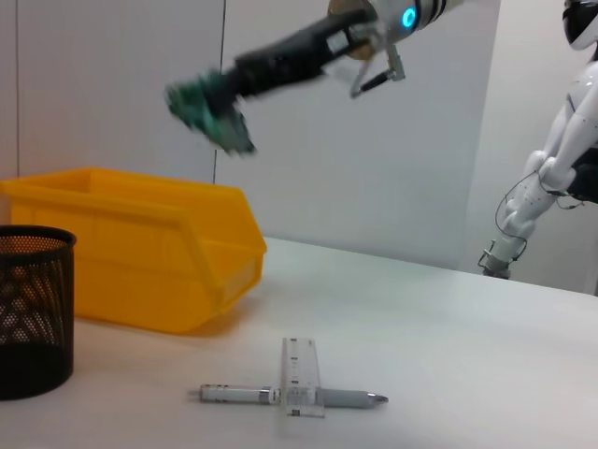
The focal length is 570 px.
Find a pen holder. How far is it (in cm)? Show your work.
Position in the image: (32, 313)
Edges: (38, 225), (38, 395)
Apparent span = 395 − 225 = 170 px
Actual span ≈ 12.8 cm
Distance from the camera = focal length × actual span ÷ apparent span = 570 × 12.8 ÷ 170 = 42.9 cm
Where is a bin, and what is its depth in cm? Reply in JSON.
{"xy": [141, 267], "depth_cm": 50.7}
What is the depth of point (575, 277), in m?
2.372
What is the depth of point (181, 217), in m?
0.477
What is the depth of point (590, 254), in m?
2.338
